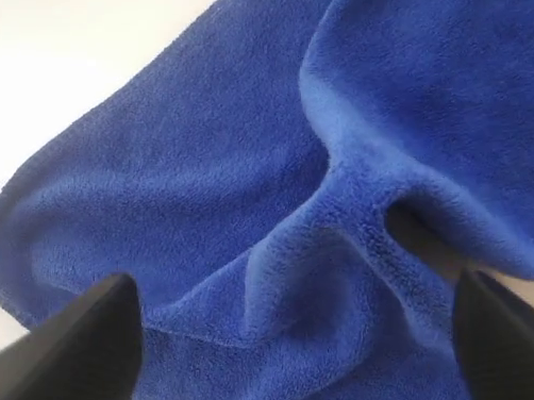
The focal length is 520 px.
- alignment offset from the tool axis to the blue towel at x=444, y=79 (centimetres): 5.7 right, 3.4 up
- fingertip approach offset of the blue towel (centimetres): 9.8
